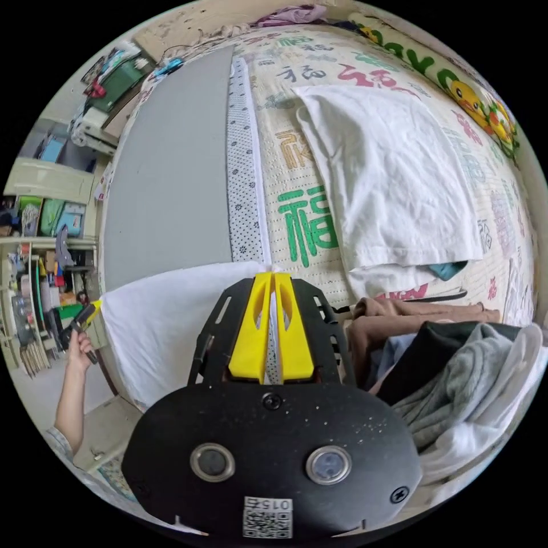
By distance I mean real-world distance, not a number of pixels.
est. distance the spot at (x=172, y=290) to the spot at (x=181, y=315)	1.6 inches
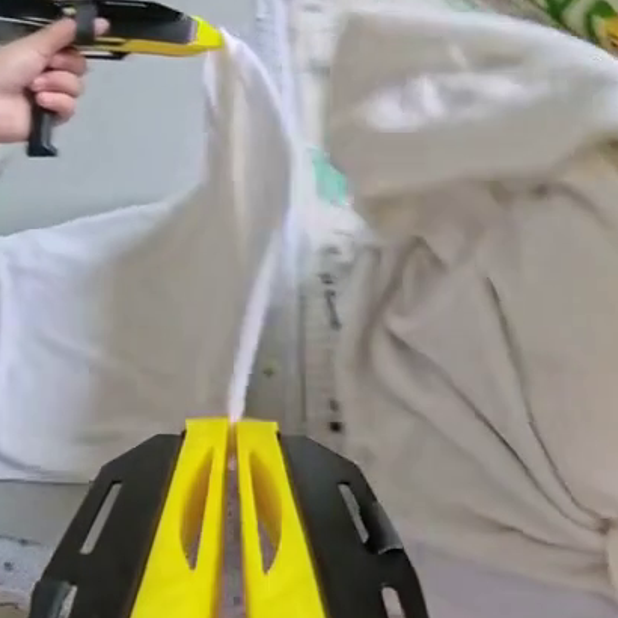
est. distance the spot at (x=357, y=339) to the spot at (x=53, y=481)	12.0 inches
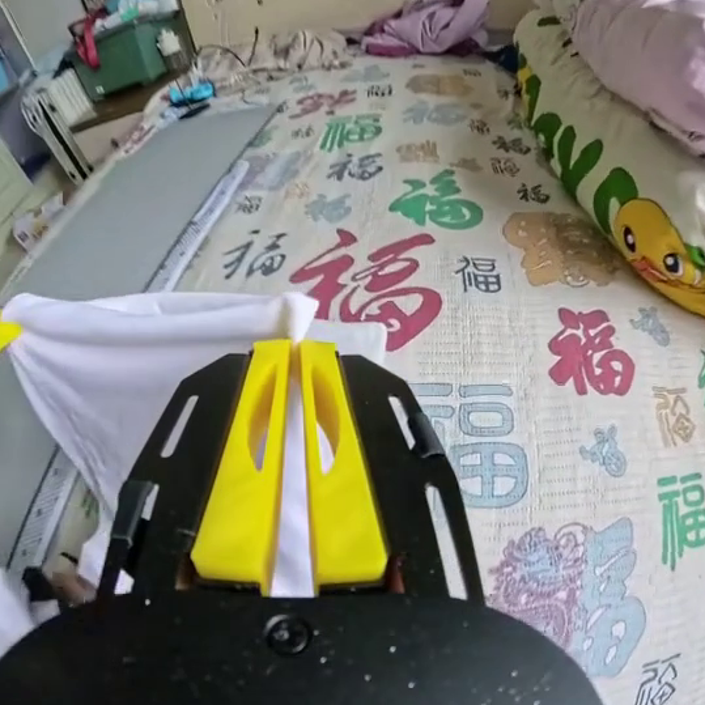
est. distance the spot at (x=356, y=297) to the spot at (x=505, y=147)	19.3 inches
